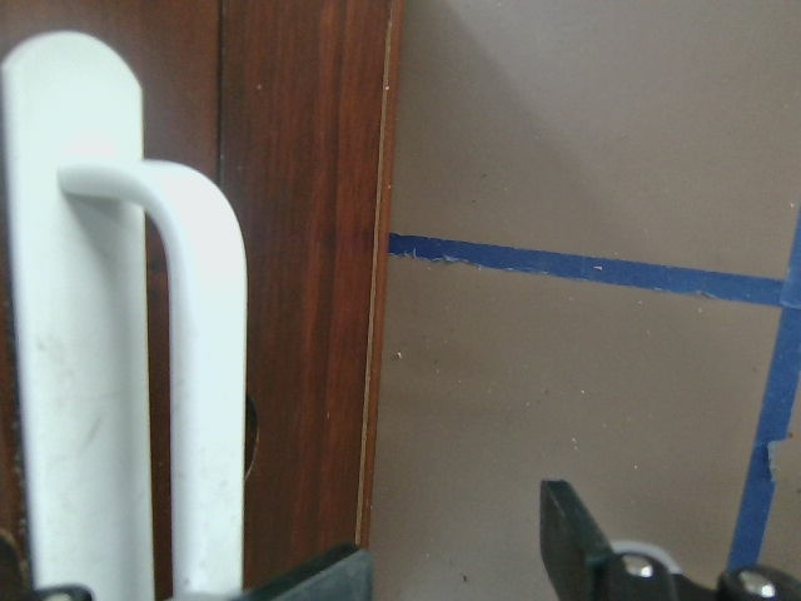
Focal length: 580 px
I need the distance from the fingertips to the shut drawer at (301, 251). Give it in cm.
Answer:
9.5
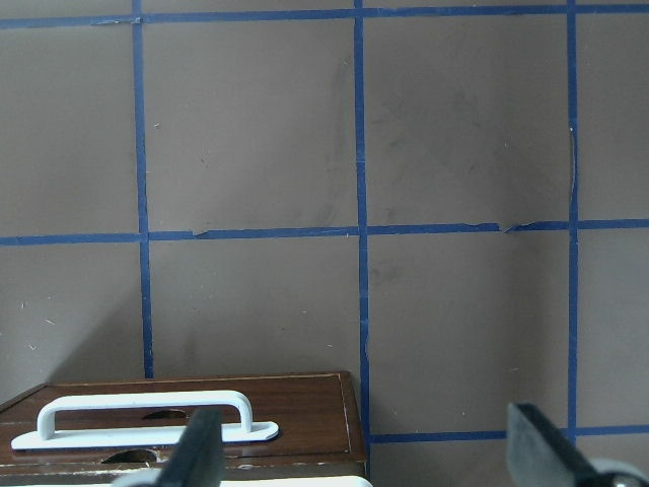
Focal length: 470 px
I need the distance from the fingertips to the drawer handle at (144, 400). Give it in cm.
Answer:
26.6
